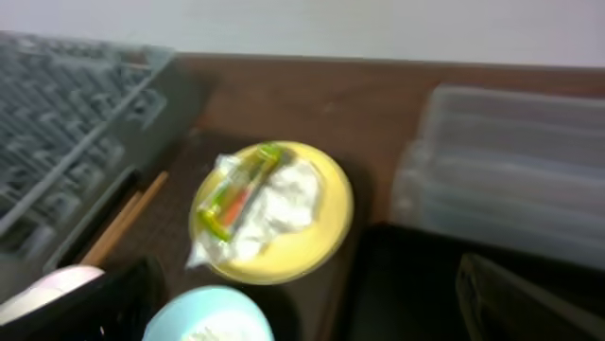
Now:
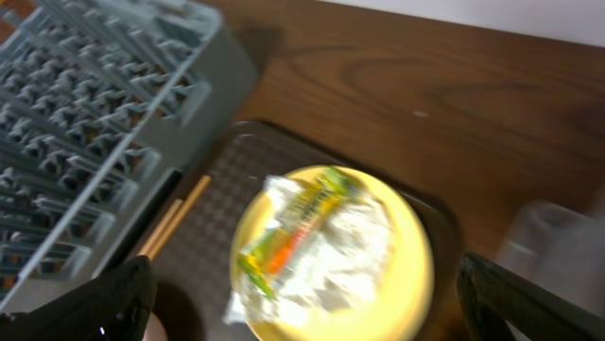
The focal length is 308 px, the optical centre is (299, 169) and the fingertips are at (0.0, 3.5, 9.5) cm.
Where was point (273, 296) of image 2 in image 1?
[230, 240]
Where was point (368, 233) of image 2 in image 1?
[302, 183]
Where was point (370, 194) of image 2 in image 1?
[300, 158]
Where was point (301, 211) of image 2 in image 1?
[247, 173]
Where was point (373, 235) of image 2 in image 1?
[306, 183]
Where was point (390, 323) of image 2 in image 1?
[326, 237]
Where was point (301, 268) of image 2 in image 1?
[251, 216]
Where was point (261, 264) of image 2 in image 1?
[218, 217]
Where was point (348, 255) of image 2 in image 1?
[287, 199]
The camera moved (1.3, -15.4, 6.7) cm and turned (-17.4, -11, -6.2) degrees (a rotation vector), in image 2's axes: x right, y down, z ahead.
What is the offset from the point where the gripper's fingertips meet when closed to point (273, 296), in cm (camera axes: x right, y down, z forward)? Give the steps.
In image 1: (230, 240)
Lens distortion: small
Corrected for the turn = (230, 240) rotated by (17.4, 11, 6.2) degrees = (289, 140)
Shift in y = 140 − 296 = -156 px
Pixels from centre = 140 − 169 = -29 px
Depth = (focal length × move down − pixels from centre × move ahead) ÷ shift = (308 × (-15.4) − (-29) × 6.7) ÷ (-156) = (-4743.2 − (-194.3)) ÷ (-156) = -4548.9 ÷ (-156) = 29.2 cm
Right of the camera = (x − centre x) × depth ÷ focal length = (273 − 299) × 29.2 ÷ 308 = -2.5 cm
Down from the camera = (y − centre y) × depth ÷ focal length = (296 − 169) × 29.2 ÷ 308 = 12.0 cm
From the fingertips = (right, down, depth) − fingertips = (-2.5, 12.0, 29.2) − (0.0, 3.5, 9.5) = (-2.5, 8.5, 19.7) cm
Is that point where the fingertips would close? no
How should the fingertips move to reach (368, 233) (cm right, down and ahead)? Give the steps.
In image 1: (302, 183)
Lens distortion: small
Corrected for the turn = (302, 183) rotated by (17.4, 11, 6.2) degrees = (367, 90)
Shift in y = 90 − 233 = -143 px
Pixels from centre = 90 − 169 = -79 px
Depth = (focal length × move down − pixels from centre × move ahead) ÷ shift = (308 × (-15.4) − (-79) × 6.7) ÷ (-143) = (-4743.2 − (-529.3)) ÷ (-143) = -4213.9 ÷ (-143) = 29.5 cm
Right of the camera = (x − centre x) × depth ÷ focal length = (368 − 299) × 29.5 ÷ 308 = 6.6 cm
Down from the camera = (y − centre y) × depth ÷ focal length = (233 − 169) × 29.5 ÷ 308 = 6.1 cm
From the fingertips = (right, down, depth) − fingertips = (6.6, 6.1, 29.5) − (0.0, 3.5, 9.5) = (6.6, 2.6, 20.0) cm
Is that point where the fingertips would close? no
